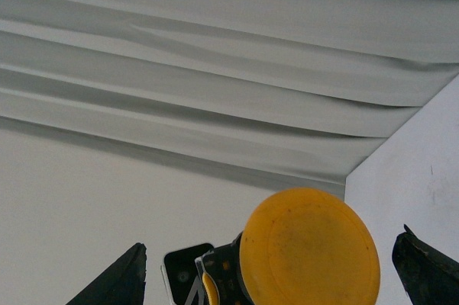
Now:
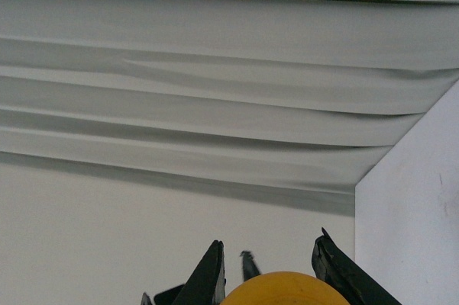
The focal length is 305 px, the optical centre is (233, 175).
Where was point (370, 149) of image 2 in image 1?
[365, 140]
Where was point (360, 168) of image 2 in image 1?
[353, 159]
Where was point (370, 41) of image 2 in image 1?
[379, 27]
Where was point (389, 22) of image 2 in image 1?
[400, 9]
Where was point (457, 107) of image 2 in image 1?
[453, 101]
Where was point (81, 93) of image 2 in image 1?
[84, 57]
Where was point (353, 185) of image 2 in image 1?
[344, 176]
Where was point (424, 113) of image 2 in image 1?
[421, 106]
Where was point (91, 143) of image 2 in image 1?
[88, 112]
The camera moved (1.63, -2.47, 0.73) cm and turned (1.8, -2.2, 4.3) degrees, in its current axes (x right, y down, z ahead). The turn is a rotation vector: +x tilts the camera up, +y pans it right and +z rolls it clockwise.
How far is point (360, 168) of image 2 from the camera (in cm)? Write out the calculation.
Match in image 1: (353, 159)
Lens distortion: small
Without the rotation = (353, 159) rotated by (-1.8, 2.2, -4.3) degrees = (365, 159)
Parallax in y = 159 - 168 = -9 px, too small to triangulate
Estimated depth ~ 73.4 cm
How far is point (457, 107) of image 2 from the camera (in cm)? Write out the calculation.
Match in image 1: (453, 101)
Lens distortion: small
Without the rotation = (453, 101) rotated by (-1.8, 2.2, -4.3) degrees = (463, 92)
Parallax in y = 92 - 107 = -15 px
Pixels from centre = 92 - 175 = -83 px
Depth = (focal length * move down - pixels from centre * move ahead) / parallax = (305 * (-2.47) - (-83) * 0.73) / (-15) = (-753.35 - (-60.59)) / (-15) = -692.76 / (-15) = 46.2 cm
